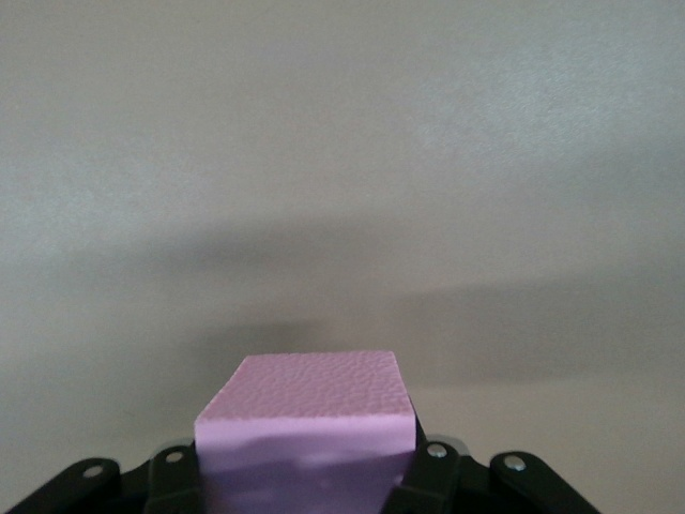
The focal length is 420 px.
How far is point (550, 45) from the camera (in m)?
0.229
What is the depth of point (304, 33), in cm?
23.9
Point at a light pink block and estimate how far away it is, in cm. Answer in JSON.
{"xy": [305, 433], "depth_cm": 11.1}
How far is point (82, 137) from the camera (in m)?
0.262
